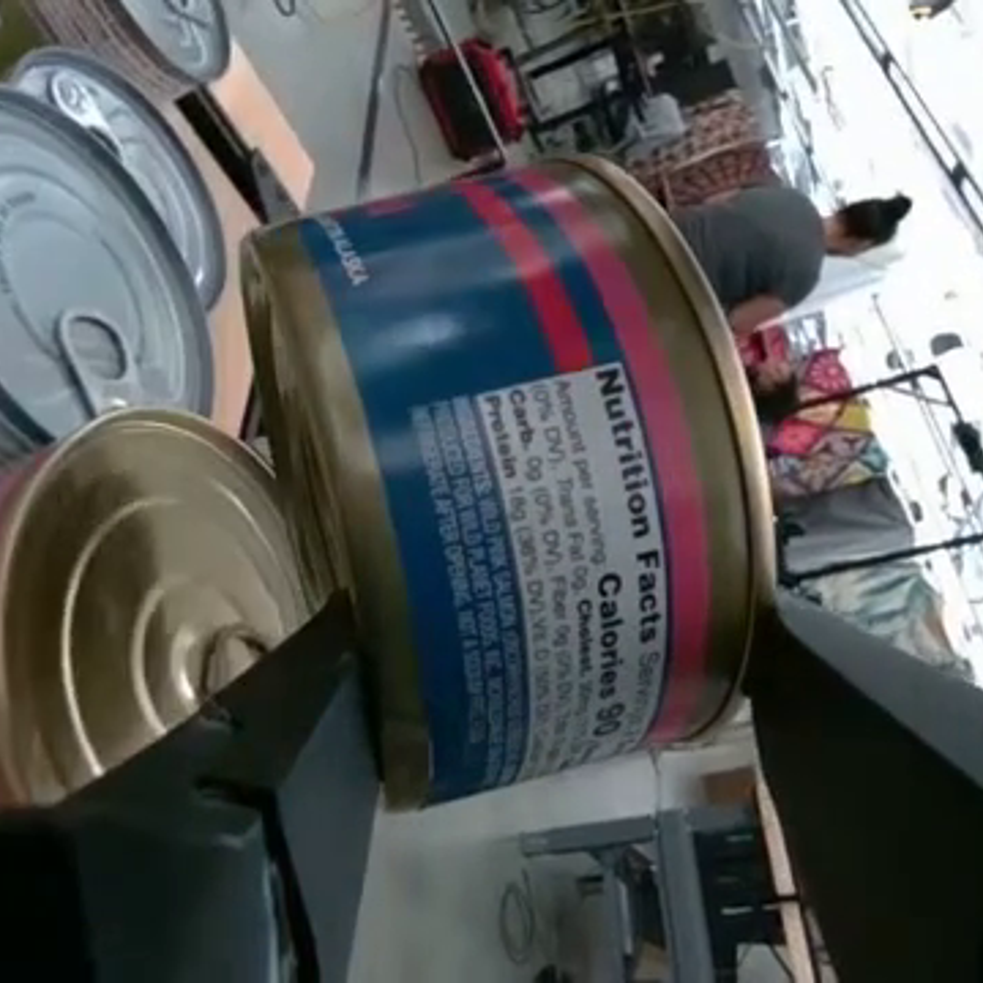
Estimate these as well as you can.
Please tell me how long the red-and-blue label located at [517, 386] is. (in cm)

6.7 cm

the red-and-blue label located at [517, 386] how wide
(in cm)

3.2 cm

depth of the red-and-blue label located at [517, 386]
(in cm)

8.9 cm

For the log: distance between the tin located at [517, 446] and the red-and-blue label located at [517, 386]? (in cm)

0.6 cm

